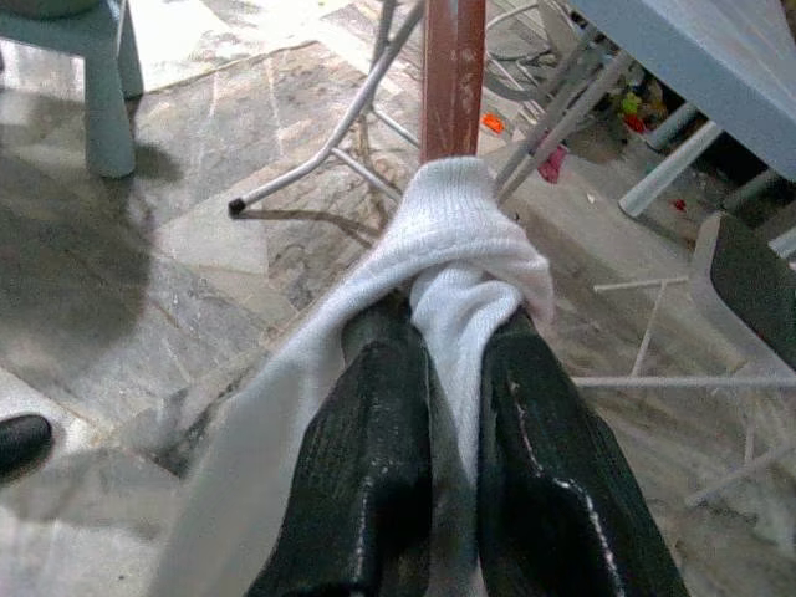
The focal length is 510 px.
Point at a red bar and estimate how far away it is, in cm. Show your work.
Position in the image: (453, 75)
Edges: (422, 80), (482, 83)
Size in the image = √((482 − 422)² + (83 − 80)²) = 60 px
True size ≈ 1.3 cm
Depth = focal length × true size ÷ size in the image = 510 × 1.3 ÷ 60 = 11.1 cm
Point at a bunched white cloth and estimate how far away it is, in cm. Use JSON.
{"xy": [463, 243], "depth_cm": 8.4}
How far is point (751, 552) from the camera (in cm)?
109.8
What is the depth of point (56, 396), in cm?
75.1
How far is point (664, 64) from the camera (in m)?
0.486
